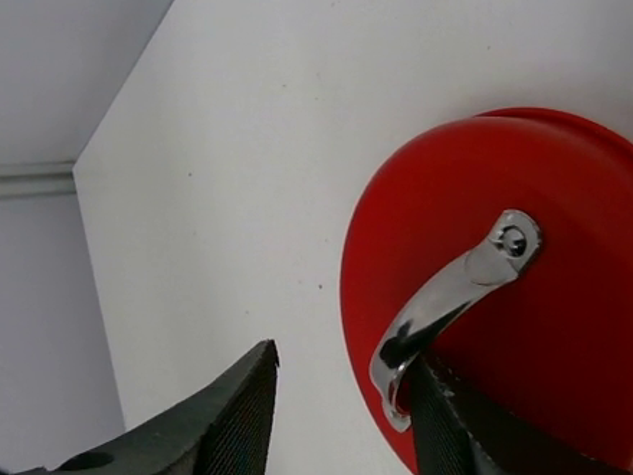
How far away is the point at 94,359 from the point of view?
614mm

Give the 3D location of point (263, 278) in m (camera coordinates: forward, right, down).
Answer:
(0.263, -0.024, 0.019)

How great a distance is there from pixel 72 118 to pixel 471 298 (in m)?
0.457

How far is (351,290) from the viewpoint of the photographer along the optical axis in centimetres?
16.5

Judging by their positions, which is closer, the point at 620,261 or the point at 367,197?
the point at 620,261

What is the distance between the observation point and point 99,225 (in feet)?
1.692

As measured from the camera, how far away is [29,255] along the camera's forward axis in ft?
1.976

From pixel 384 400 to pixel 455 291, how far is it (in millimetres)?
38

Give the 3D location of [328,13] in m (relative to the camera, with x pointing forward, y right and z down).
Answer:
(0.200, 0.005, -0.077)

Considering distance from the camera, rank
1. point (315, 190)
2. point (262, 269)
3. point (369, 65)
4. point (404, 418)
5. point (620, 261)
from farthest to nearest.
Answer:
point (262, 269) → point (315, 190) → point (369, 65) → point (404, 418) → point (620, 261)

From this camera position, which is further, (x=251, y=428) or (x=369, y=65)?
(x=369, y=65)

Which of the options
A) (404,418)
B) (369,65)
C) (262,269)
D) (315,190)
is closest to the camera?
(404,418)

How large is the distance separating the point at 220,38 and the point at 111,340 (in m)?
0.365

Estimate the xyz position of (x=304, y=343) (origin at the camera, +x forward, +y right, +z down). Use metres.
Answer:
(0.240, -0.005, 0.045)

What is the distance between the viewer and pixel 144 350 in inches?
17.79

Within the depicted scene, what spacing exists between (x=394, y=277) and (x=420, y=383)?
0.115 ft

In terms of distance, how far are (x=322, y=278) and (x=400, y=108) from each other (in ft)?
0.252

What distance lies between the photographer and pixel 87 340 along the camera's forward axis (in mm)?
614

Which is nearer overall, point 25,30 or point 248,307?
point 248,307

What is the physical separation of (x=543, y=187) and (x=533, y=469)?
60 mm

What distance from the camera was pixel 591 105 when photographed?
0.403ft

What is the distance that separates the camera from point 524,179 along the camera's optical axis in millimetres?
112

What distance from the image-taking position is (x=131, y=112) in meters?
0.397
